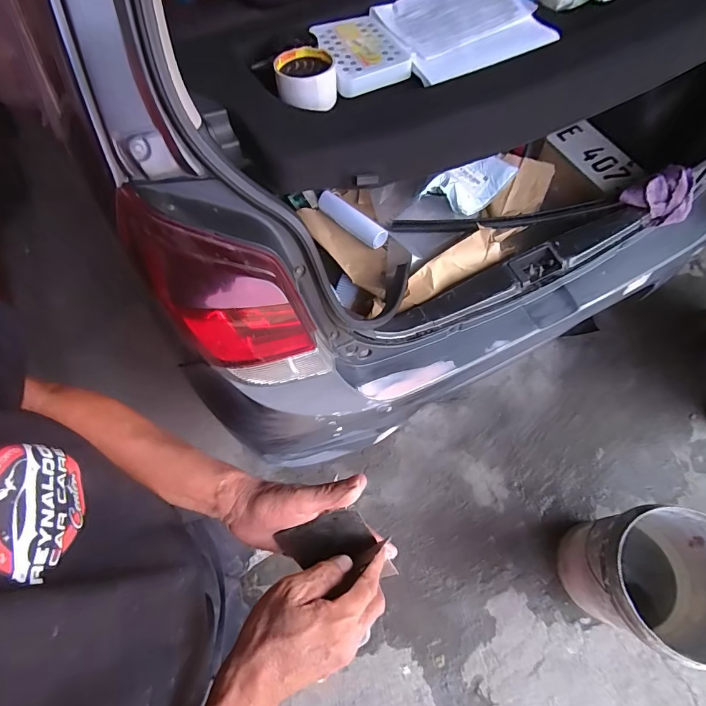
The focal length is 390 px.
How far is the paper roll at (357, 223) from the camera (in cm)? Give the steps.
Endpoints: (318, 196), (385, 244)
Physical size ~ 21.0 cm
Size in pixels = sqrt((385 - 318)**2 + (244 - 196)**2) = 82 px
Distance from the camera = focal length * physical size / size in pixels = 390 * 21.0 / 82 = 99.9 cm
